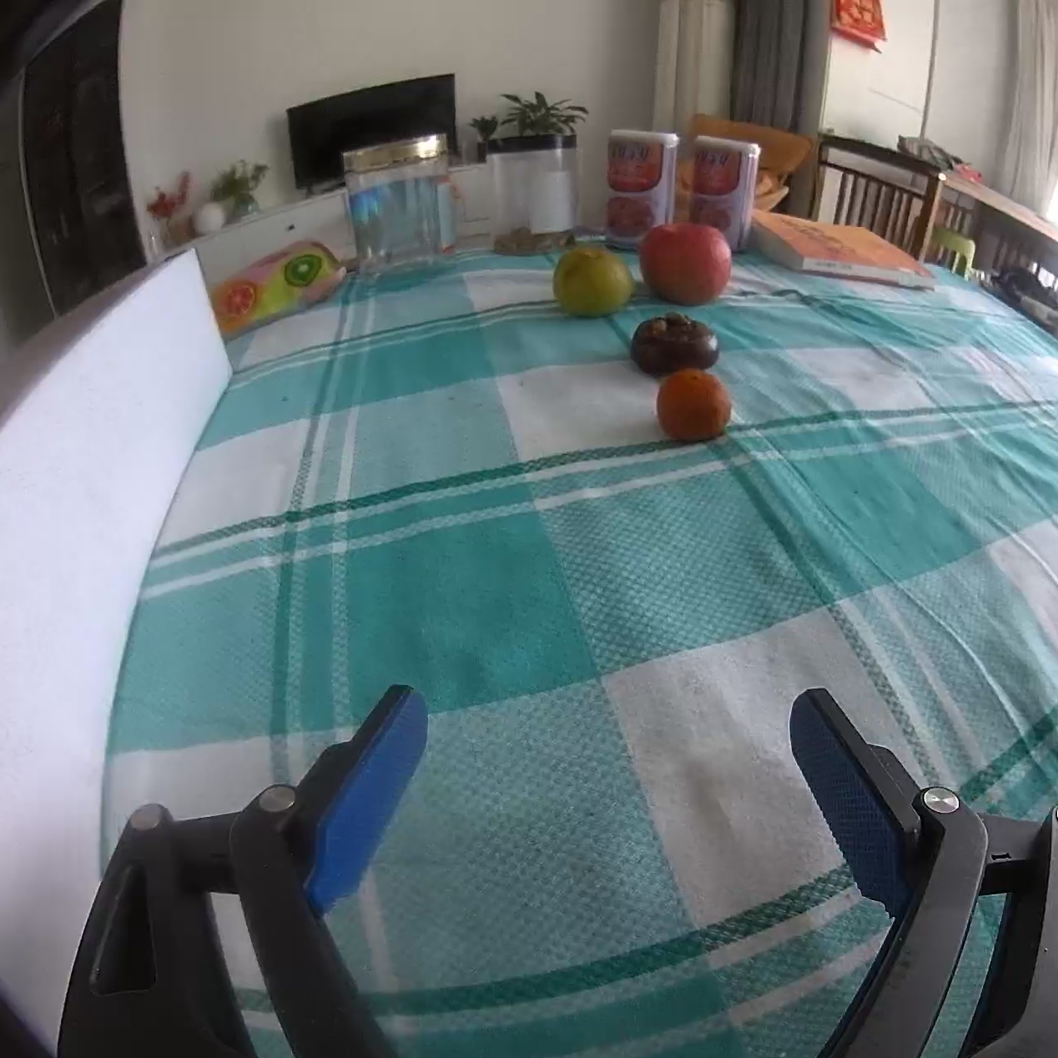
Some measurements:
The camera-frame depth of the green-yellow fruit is 28.2 centimetres.
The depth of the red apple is 29.8 centimetres.
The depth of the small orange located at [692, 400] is 20.6 centimetres.
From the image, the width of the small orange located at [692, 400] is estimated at 3.2 centimetres.
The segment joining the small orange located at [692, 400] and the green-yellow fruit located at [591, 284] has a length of 13.3 centimetres.
